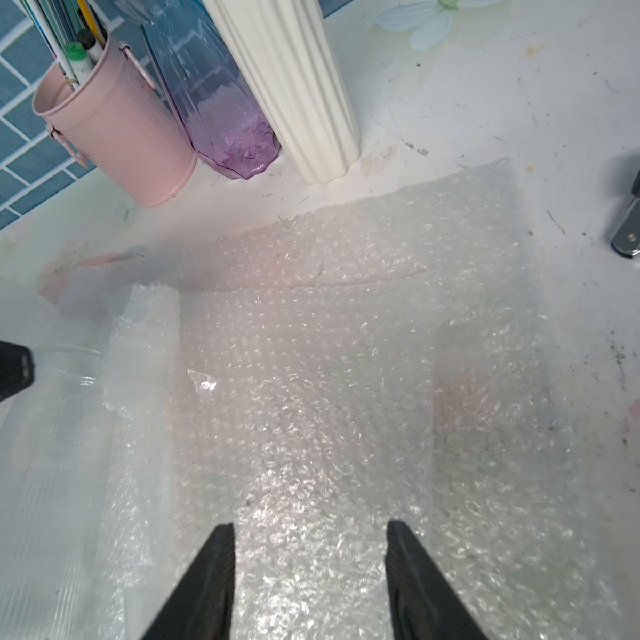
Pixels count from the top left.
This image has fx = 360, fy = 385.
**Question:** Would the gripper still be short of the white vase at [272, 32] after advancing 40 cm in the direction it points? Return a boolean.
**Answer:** False

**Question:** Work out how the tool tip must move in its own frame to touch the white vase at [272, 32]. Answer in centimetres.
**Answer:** left 1.8, up 13.9, forward 19.3

